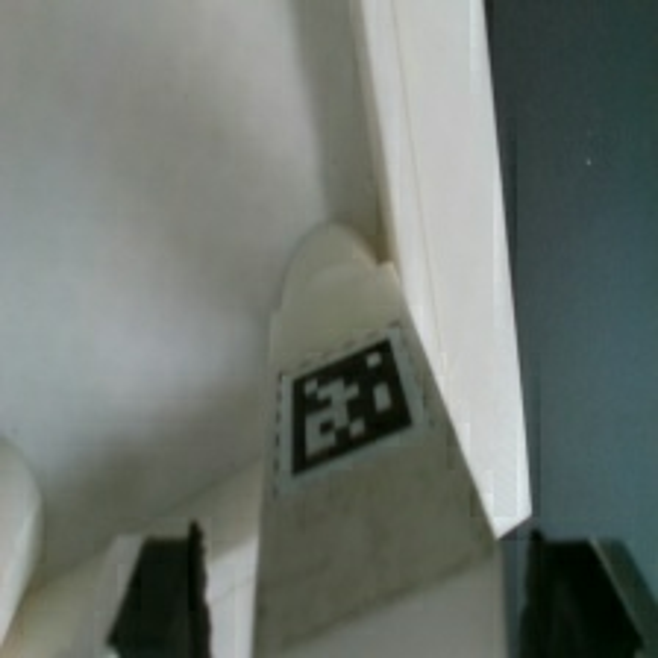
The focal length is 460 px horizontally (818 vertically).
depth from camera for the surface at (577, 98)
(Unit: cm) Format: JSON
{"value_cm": 14.7}
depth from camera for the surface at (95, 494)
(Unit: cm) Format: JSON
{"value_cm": 15.0}
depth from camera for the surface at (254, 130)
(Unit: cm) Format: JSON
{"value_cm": 13.4}
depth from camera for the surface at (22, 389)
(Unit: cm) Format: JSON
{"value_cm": 14.1}
